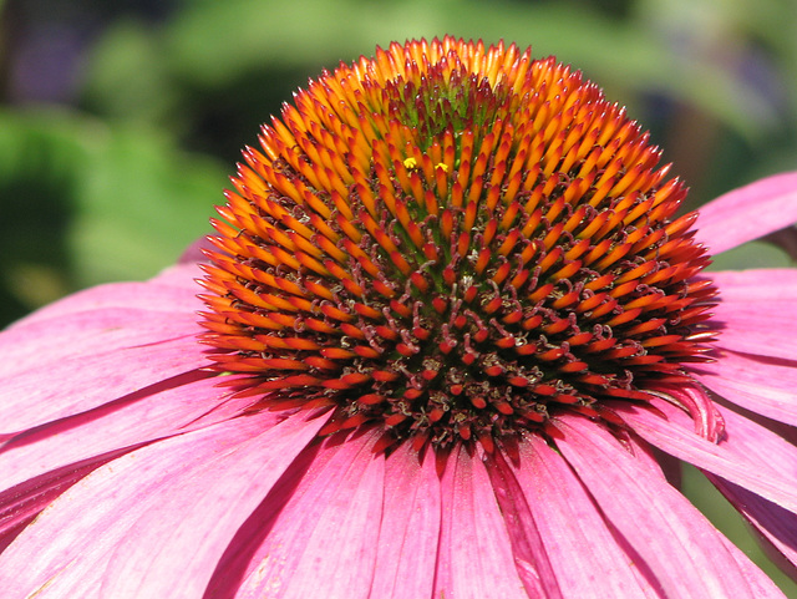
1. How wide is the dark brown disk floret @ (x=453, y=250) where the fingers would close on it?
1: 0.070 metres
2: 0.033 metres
2
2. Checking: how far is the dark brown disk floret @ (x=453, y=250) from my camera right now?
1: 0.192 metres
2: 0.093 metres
2
